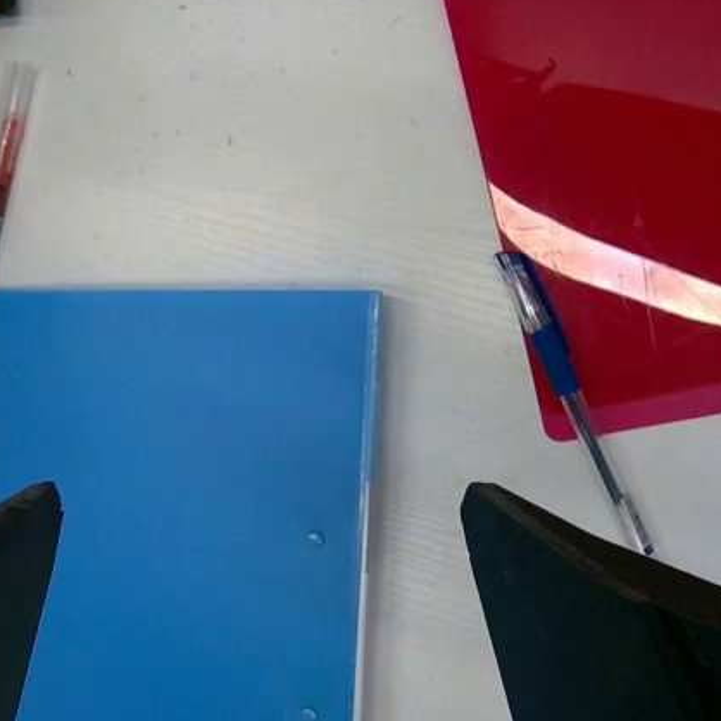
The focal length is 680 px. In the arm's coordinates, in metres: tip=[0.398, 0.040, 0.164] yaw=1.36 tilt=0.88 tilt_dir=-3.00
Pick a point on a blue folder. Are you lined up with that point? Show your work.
Blue folder: at (173, 530)
Where the gripper would land if lowered straight down: (407, 434)
Offset right in the image ≈ -0.119 m
Offset up in the image ≈ -0.052 m
Image right, in the arm's axes = (cos(yaw), sin(yaw)) = (cos(1.36), sin(1.36)) = (0.209, 0.978)
Image up, in the arm's axes = (-sin(yaw), cos(yaw)) = (-0.978, 0.209)
Move = offset right × image right + offset up × image up = -0.119 × (0.209, 0.978) + (-0.052) × (-0.978, 0.209) = (0.026, -0.127) m
New position = tip + move = (0.398, 0.040) + (0.026, -0.127) = (0.424, -0.087) m
Length of the move = √(0.026² + (-0.127)²) = 0.130 m
Lined up (within 0.02 m)? 0.130 ≥ 0.02, so no
